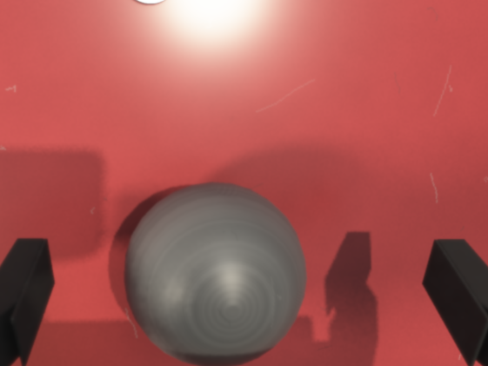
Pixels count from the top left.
Counting only the direction the gripper points, the spot at (90,342) is ahead of the jaw tips by 0.5 inches.
Taken left-right from the claw, the ball seen at (215,275) is located 0.3 inches left.
Measured left/right from the fingertips, the spot at (418,320) sits 2.8 inches right.
To be aimed dead at the spot at (418,320), I should move in my camera view down.
Pointing the fingers straight at the spot at (90,342) calls for a shift of 1.9 inches left and 1.8 inches down.
